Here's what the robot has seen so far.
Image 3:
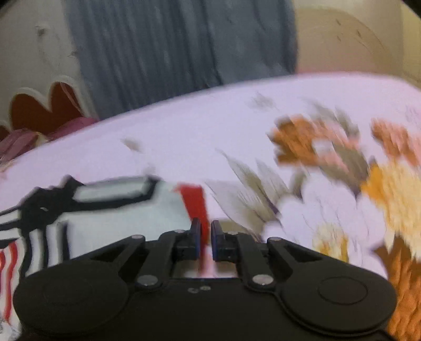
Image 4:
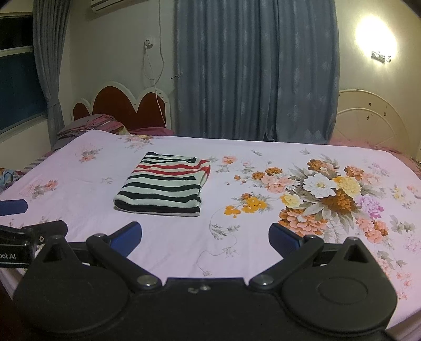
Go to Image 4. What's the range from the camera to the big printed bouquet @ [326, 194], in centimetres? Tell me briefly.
Estimated at 48.9 centimetres.

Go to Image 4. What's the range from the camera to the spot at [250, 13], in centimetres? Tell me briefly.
It's 126.3 centimetres away.

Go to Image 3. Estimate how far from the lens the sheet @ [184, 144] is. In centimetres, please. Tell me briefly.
Its depth is about 25.4 centimetres.

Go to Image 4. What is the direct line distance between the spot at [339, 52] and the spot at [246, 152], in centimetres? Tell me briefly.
163.2 centimetres or so.

